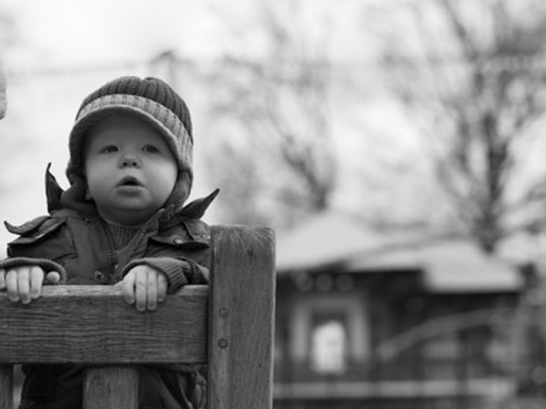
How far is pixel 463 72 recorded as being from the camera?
37.1 metres

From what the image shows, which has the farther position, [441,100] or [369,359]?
[441,100]

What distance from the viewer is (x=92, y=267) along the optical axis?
2.58 m

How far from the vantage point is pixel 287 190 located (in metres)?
41.2

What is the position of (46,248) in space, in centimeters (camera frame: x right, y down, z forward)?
(-41, 8, 257)

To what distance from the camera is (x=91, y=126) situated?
2.59 metres

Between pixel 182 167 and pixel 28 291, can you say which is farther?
pixel 182 167

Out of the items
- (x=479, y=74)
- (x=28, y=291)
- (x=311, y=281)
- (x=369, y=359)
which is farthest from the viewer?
(x=479, y=74)

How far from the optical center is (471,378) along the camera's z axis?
19526 millimetres

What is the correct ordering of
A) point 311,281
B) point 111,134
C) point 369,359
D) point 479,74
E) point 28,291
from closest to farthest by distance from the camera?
point 28,291 → point 111,134 → point 369,359 → point 311,281 → point 479,74

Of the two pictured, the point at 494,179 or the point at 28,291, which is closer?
the point at 28,291

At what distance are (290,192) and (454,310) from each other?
19725mm

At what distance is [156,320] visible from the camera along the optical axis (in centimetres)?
196

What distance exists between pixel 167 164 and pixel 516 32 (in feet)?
111

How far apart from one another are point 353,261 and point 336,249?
330 millimetres

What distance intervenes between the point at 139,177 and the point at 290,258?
17.6 meters

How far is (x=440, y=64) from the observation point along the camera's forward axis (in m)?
35.5

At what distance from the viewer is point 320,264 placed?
775 inches

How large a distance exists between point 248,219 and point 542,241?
9.98 m

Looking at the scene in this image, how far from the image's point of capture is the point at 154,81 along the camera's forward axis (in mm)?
2655

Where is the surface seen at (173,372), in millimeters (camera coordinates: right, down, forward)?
(-164, 278, 2312)

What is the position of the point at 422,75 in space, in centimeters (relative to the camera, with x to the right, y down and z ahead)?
(403, -347, 3693)

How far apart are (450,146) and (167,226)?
1399 inches
